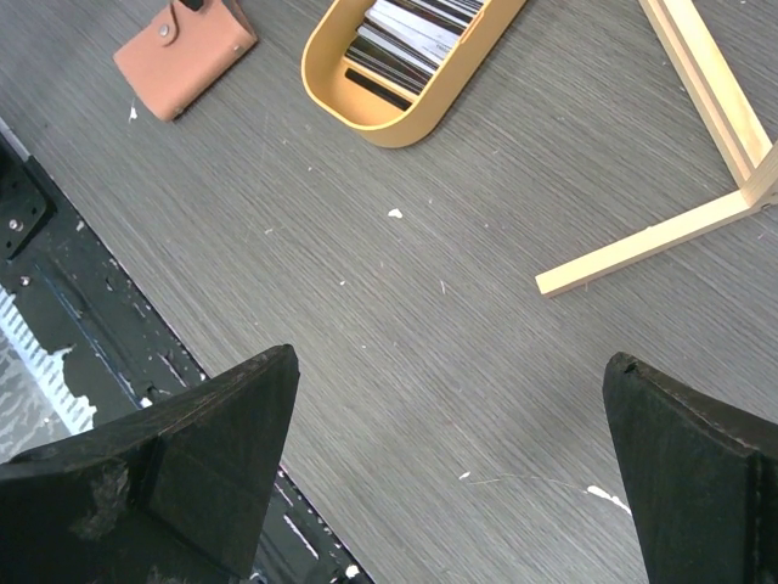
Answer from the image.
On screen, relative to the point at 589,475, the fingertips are higher.
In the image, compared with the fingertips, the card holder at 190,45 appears higher.
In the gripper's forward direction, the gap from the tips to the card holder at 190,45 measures 35.0 centimeters.
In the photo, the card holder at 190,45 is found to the left of the gripper.
